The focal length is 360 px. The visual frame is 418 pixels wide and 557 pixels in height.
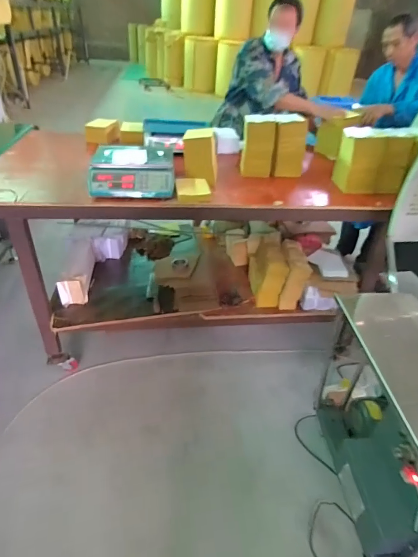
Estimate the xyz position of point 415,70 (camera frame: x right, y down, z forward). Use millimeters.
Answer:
(1032, -1039, 1773)

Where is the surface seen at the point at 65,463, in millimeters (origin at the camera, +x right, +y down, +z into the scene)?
(-535, 690, 1324)

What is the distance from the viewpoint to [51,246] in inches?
78.30

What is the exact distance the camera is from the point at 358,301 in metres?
1.40

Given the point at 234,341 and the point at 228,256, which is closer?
the point at 234,341

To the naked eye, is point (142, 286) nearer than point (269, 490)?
No

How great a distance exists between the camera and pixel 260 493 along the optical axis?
4.235 ft

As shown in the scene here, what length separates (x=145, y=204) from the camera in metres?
1.28

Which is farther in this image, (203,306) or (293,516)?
(203,306)

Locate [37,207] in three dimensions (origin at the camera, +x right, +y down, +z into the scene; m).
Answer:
(-0.608, -0.251, 1.259)

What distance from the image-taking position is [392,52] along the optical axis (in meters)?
1.80

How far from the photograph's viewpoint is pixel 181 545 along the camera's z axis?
3.831ft

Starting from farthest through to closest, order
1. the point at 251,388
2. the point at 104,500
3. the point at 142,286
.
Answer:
1. the point at 142,286
2. the point at 251,388
3. the point at 104,500

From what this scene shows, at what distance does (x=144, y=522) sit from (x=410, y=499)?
0.82 metres

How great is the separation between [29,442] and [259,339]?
1.02 meters

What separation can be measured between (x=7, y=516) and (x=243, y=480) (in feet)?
2.66

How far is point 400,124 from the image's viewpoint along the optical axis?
1.80m

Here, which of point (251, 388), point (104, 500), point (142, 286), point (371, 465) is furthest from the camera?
point (142, 286)

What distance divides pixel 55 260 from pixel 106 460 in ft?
3.77

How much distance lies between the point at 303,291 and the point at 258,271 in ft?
0.79

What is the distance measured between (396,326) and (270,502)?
962mm

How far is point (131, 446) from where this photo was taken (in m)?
1.39

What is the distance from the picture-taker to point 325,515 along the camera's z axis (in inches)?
49.49
